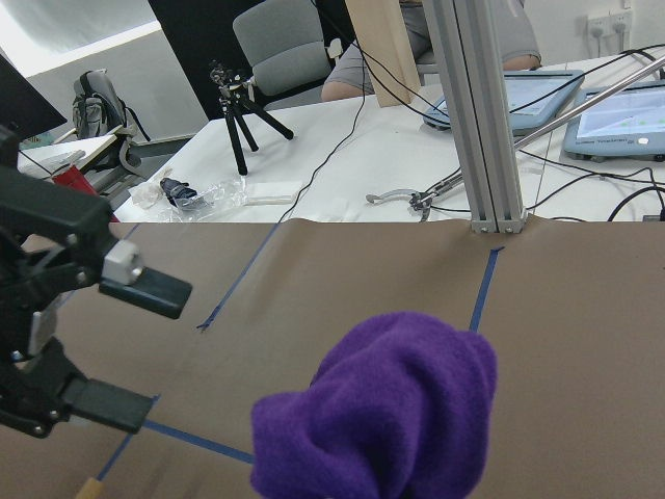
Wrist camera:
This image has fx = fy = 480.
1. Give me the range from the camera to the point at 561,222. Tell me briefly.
62.9 cm from the camera.
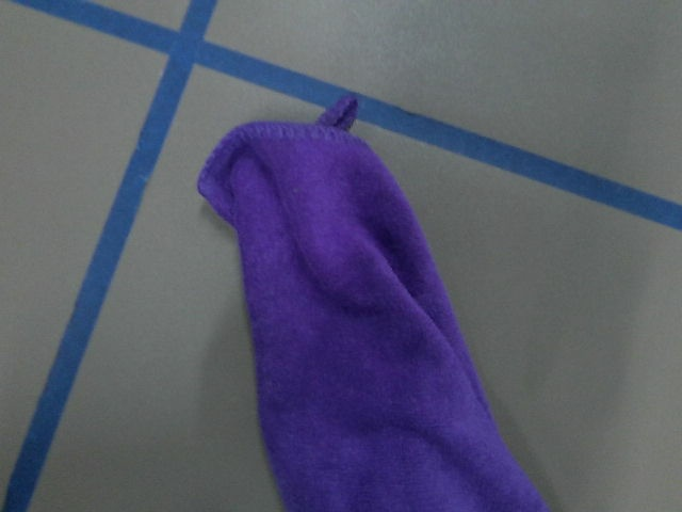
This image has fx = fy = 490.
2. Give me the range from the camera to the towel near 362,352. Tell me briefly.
17.4 cm from the camera.
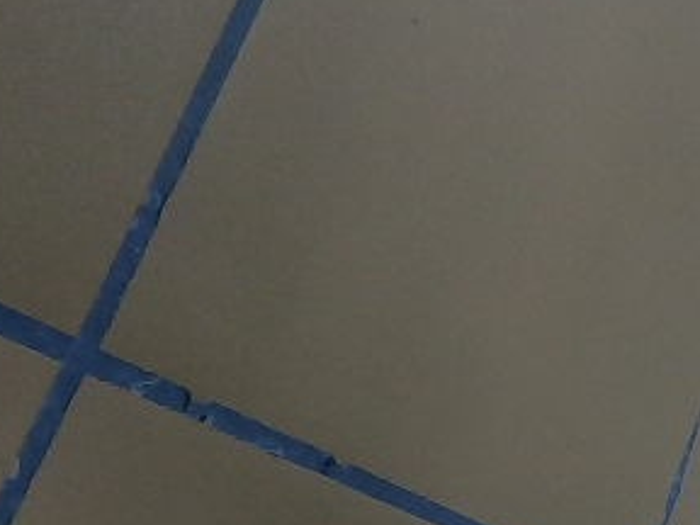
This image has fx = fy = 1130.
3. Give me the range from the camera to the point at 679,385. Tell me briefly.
65.4 cm from the camera.
